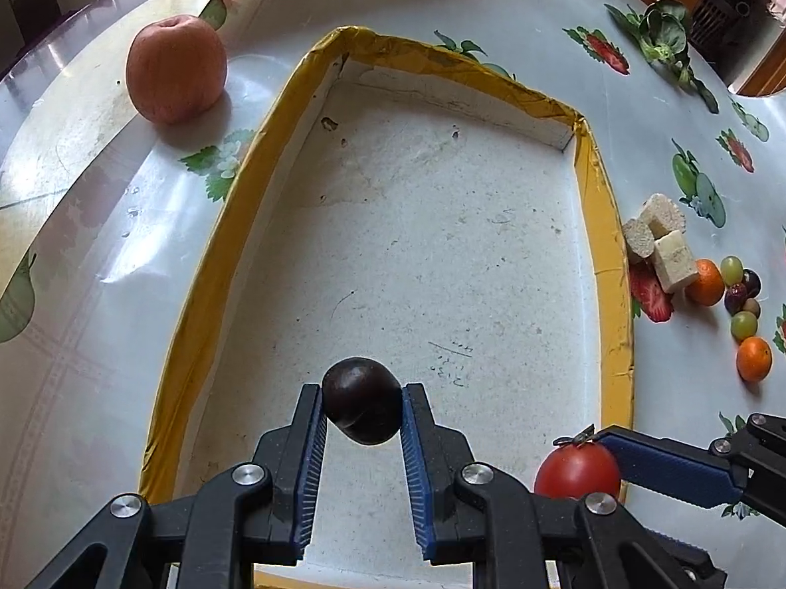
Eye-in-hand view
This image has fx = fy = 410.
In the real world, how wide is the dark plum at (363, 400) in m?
0.023 metres
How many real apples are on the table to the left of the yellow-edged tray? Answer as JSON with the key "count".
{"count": 1}
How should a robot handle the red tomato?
Grip it gently to avoid bruising.
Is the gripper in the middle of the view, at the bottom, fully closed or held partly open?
Partly open, around a dark round object.
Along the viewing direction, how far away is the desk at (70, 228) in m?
0.178 metres
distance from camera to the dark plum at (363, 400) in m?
0.110 metres
